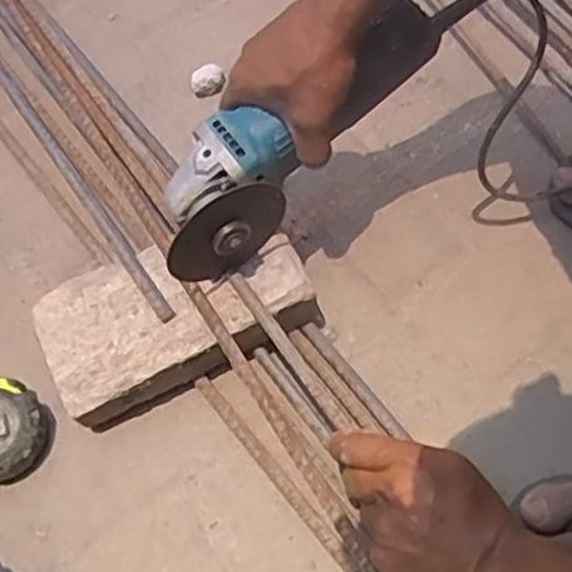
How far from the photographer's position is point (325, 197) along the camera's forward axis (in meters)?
0.683

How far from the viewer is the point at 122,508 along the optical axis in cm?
58.5

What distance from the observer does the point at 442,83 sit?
741 mm

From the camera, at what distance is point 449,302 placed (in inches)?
24.98

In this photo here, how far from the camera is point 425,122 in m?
0.730

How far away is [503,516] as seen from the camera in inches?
18.07

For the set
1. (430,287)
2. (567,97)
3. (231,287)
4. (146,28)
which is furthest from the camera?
(146,28)

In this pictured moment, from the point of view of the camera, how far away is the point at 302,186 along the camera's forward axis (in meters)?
0.684

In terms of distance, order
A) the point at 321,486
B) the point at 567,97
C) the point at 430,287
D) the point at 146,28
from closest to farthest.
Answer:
the point at 321,486, the point at 430,287, the point at 567,97, the point at 146,28

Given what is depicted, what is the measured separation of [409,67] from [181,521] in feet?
1.271

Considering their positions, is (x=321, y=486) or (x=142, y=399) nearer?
(x=321, y=486)

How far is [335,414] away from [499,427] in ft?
0.497

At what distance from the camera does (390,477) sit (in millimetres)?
469

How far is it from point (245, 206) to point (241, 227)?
20 mm

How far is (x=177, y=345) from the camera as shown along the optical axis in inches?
22.48

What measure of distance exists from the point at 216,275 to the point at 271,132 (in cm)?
12.1

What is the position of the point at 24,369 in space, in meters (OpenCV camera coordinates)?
(-0.216, 0.068, 0.632)

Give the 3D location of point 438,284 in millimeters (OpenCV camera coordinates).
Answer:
(135, -2, 640)

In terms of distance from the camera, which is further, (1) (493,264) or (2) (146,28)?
(2) (146,28)

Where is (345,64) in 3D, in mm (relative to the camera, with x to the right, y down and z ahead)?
(40, -148, 481)

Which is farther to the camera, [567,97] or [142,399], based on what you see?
[567,97]

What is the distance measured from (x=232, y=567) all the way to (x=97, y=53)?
54.1 centimetres

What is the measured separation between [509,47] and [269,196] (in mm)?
390
